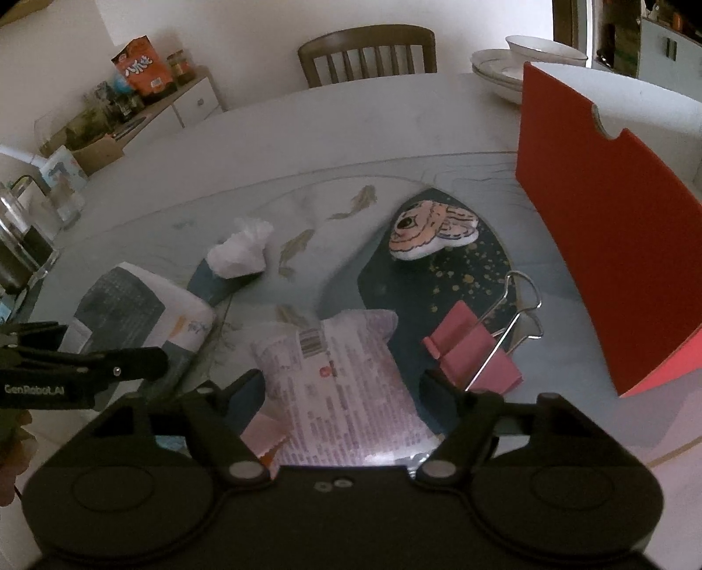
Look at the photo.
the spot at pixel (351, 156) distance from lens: 32 cm
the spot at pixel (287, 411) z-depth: 12 cm
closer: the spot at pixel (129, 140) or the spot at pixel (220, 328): the spot at pixel (220, 328)
